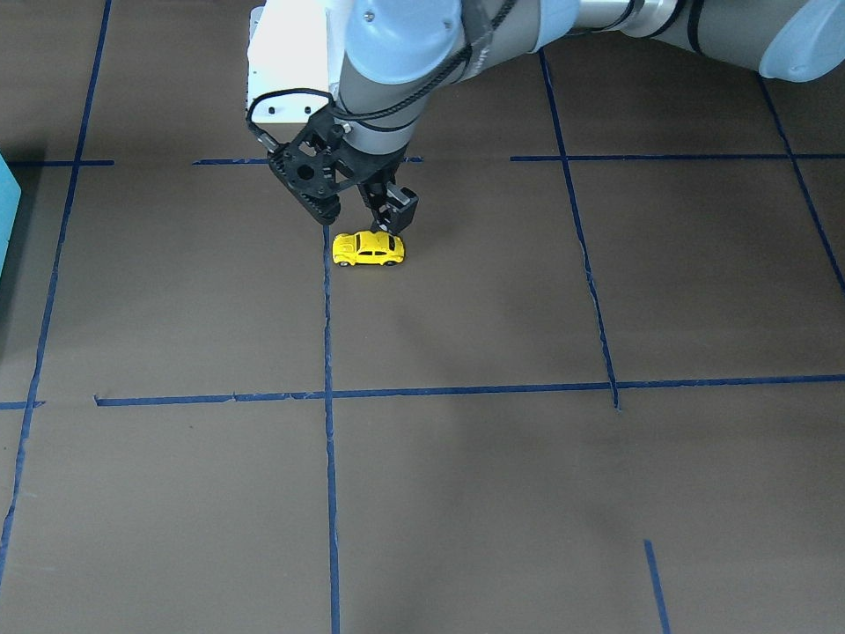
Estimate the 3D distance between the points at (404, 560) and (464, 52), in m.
0.58
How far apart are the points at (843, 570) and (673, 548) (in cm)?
21.8
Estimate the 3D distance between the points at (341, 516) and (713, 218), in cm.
75.0
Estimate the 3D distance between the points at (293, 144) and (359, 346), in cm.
37.6
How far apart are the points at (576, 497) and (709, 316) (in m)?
0.36
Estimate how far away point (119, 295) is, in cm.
87.9
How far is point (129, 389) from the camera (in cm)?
82.2
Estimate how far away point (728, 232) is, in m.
0.97
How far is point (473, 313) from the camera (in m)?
0.89
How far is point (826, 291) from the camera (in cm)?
93.1
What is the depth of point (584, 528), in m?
0.78
